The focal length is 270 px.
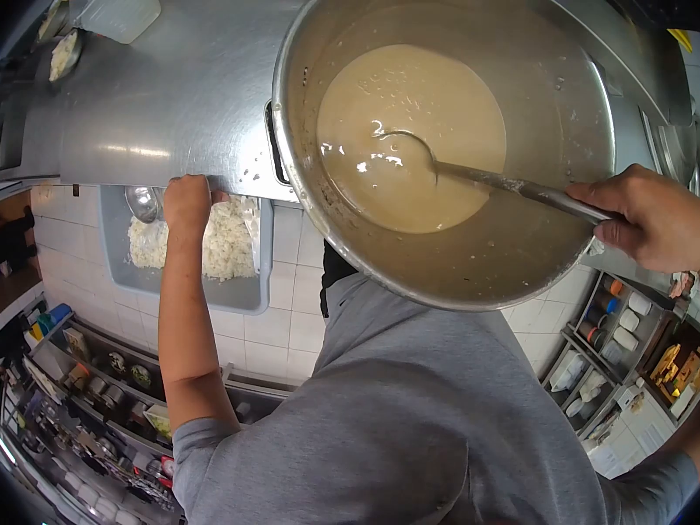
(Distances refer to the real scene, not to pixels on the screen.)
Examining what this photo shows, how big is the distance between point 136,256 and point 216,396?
0.761 m

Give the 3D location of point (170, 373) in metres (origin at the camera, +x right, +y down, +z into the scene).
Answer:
(-0.250, 0.155, 0.289)

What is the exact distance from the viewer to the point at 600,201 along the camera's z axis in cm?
15.6

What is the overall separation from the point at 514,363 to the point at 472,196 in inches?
12.31

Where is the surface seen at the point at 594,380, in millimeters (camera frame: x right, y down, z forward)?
(2064, 1016, 1388)

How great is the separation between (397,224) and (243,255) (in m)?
0.511

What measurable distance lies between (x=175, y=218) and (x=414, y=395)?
0.406 meters

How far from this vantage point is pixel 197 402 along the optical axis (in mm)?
262

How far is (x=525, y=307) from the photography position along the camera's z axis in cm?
172.7

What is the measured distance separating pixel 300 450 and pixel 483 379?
0.192 m

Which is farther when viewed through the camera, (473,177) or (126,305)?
(126,305)

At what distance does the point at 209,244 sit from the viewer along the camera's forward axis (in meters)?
0.735

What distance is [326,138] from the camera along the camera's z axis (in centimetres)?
39.6

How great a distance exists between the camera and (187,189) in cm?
37.0

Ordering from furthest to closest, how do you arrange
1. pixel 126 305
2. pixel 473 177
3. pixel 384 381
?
pixel 126 305, pixel 473 177, pixel 384 381

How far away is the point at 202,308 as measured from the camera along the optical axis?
366mm

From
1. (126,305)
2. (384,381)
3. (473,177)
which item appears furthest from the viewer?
(126,305)

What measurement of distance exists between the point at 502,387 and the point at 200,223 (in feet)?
1.512

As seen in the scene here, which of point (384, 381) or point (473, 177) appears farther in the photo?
point (473, 177)

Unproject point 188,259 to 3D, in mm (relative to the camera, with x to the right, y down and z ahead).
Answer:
(-239, -4, 346)

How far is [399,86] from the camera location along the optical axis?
36.9cm

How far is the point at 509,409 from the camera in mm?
196
